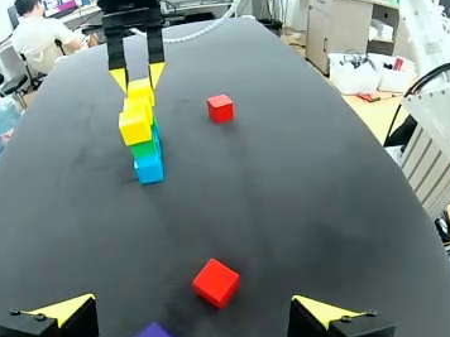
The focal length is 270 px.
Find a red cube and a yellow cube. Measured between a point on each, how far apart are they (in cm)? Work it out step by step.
Red cube: pixel (214, 284), depth ≈ 22.4 cm
Yellow cube: pixel (133, 121), depth ≈ 28.1 cm
Gap across the image ≈ 18.2 cm
Depth gap = 28.1 − 22.4 = 5.7 cm
Distance = √(gap across the image² + depth gap²) = √(18.2² + 5.7²) = 19.1 cm
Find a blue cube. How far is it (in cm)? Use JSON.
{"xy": [149, 165], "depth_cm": 32.0}
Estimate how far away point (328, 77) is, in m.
1.815
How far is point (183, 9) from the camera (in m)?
2.251
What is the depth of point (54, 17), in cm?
191.5
